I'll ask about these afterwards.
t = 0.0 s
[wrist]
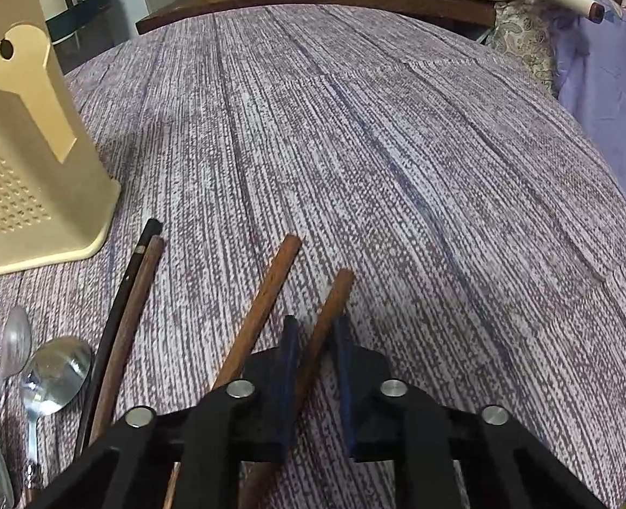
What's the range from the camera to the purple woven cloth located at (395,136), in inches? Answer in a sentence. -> The purple woven cloth located at (395,136) sits 7.7 inches from the camera.
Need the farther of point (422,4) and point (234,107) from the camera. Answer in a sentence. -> As for point (422,4) and point (234,107), the farther away is point (422,4).
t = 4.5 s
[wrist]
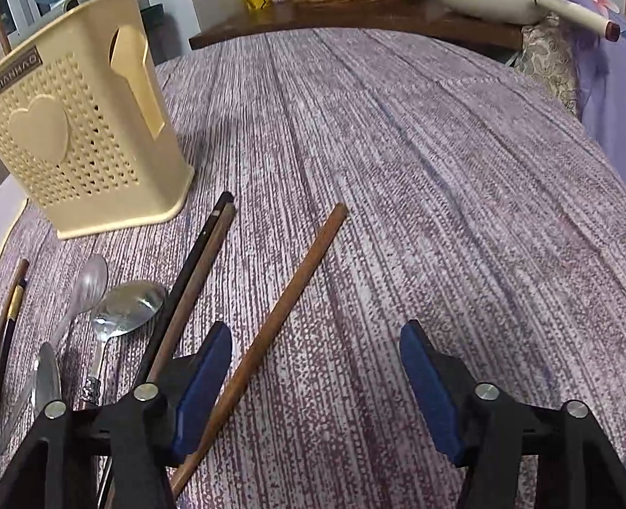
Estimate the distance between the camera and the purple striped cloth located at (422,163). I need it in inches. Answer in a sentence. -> Measured from the camera, the purple striped cloth located at (422,163) is 8.5 inches away.
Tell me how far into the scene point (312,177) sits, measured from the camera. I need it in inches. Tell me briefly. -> Point (312,177) appears at a camera distance of 8.7 inches.
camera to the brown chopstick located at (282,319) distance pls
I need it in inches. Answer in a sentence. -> Along the camera's viewing axis, the brown chopstick located at (282,319) is 6.2 inches out.
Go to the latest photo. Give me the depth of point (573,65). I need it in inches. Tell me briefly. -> The depth of point (573,65) is 16.3 inches.
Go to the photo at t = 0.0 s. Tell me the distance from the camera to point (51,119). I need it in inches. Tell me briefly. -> From the lens, point (51,119) is about 4.8 inches away.
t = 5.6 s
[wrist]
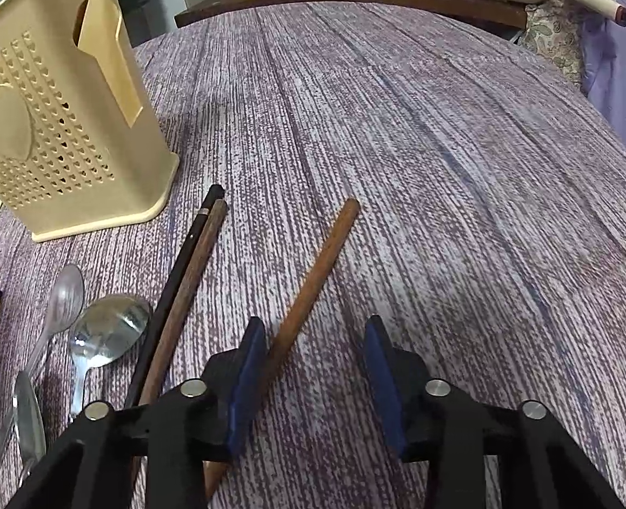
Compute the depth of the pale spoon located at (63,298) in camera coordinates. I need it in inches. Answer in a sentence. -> Seen from the camera, the pale spoon located at (63,298) lies at a depth of 5.7 inches.
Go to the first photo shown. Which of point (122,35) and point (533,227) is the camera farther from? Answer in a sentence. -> As for point (122,35) and point (533,227), the farther away is point (122,35).
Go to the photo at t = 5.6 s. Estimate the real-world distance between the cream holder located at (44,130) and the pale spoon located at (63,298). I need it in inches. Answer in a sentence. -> The Euclidean distance from the cream holder located at (44,130) to the pale spoon located at (63,298) measures 3.6 inches.
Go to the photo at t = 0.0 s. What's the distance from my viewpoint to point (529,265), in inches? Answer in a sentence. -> The estimated depth of point (529,265) from the camera is 5.4 inches.
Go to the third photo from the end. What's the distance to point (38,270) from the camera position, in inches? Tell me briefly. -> The camera is separated from point (38,270) by 6.4 inches.
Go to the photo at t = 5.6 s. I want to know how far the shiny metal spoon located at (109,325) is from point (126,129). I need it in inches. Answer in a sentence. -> The segment joining the shiny metal spoon located at (109,325) and point (126,129) has a length of 4.0 inches.
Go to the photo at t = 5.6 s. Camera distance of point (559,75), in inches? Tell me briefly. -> Point (559,75) has a depth from the camera of 9.4 inches.
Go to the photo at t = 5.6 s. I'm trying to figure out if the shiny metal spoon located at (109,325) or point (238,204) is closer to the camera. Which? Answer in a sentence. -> Between the shiny metal spoon located at (109,325) and point (238,204), the lens is nearest to the shiny metal spoon located at (109,325).
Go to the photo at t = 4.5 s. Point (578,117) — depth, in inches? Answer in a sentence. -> Judging by eye, point (578,117) is 17.9 inches from the camera.
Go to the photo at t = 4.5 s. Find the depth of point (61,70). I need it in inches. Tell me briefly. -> Point (61,70) appears at a camera distance of 4.7 inches.
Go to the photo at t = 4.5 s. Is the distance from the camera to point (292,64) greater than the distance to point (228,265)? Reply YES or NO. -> YES
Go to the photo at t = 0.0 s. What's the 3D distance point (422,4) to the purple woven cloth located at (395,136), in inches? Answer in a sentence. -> In the real scene, point (422,4) and the purple woven cloth located at (395,136) are separated by 18.6 inches, point to point.
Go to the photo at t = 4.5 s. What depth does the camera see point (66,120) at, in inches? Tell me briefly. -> In camera coordinates, point (66,120) has a depth of 5.7 inches.
